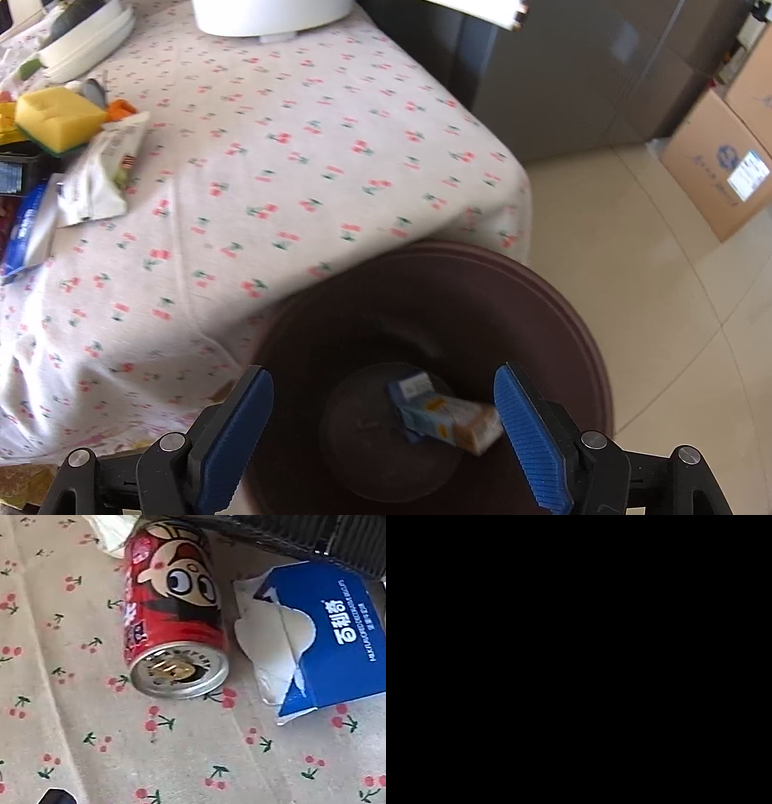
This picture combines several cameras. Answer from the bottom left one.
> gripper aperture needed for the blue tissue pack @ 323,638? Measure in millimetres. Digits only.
75
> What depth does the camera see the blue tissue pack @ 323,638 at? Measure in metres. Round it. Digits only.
0.22
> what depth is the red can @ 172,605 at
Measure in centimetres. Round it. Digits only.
19
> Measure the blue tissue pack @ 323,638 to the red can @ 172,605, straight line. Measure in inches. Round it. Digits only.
3
